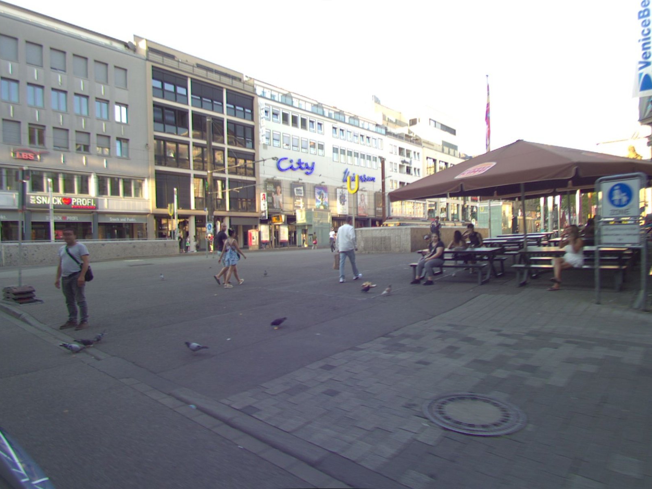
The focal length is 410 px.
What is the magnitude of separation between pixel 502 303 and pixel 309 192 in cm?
5032

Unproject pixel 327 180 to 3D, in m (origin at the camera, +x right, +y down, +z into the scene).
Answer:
(0.17, -9.17, 59.90)

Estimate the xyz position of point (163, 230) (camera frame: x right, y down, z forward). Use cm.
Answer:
(-1982, -169, 4968)

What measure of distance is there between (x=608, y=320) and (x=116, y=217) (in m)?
40.2

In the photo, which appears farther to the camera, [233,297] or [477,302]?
[233,297]

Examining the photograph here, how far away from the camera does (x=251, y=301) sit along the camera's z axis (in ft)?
29.4

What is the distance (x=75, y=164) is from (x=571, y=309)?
3920 cm

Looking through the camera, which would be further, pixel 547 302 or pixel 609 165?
pixel 609 165

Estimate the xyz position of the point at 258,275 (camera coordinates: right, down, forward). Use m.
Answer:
(-2.30, 1.04, 13.94)

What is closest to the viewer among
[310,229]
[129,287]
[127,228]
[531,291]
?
[531,291]

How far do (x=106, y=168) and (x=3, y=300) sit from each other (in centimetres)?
3091

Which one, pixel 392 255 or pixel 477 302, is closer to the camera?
pixel 477 302

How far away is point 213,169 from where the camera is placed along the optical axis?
45.5m

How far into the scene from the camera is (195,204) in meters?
44.0

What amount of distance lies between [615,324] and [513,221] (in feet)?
159

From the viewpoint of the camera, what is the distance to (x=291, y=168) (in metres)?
54.3

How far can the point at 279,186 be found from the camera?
172 feet

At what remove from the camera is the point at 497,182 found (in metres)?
8.57

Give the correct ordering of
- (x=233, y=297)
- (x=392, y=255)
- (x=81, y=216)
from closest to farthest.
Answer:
(x=233, y=297) < (x=392, y=255) < (x=81, y=216)

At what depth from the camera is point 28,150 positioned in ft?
108

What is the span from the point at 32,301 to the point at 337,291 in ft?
22.7

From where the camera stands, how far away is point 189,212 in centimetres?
4302

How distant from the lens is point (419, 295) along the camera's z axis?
28.9ft
